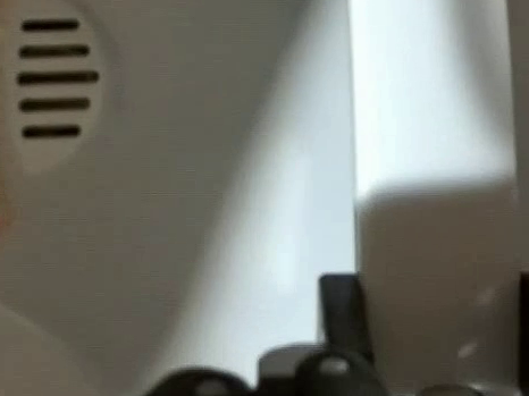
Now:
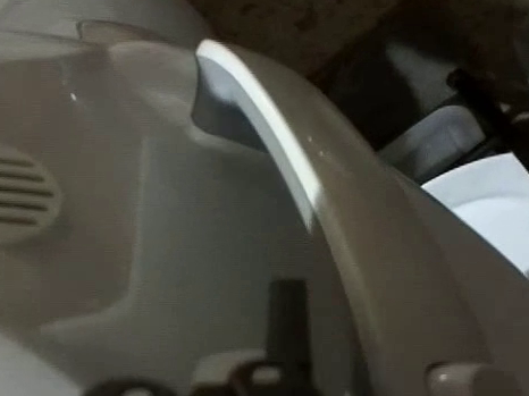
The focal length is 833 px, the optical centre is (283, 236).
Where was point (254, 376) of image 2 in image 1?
on the gripper
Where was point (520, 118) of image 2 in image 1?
out of view
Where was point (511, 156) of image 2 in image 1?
out of view
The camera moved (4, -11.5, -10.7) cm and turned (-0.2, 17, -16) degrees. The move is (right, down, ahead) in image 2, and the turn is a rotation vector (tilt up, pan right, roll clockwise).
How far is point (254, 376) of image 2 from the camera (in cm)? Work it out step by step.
In image 1: it moves with the camera, so can't triangulate
Depth by eye ~ 12.3 cm
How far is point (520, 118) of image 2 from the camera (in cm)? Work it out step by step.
In image 1: out of view, so can't triangulate
Depth by eye ~ 62.8 cm
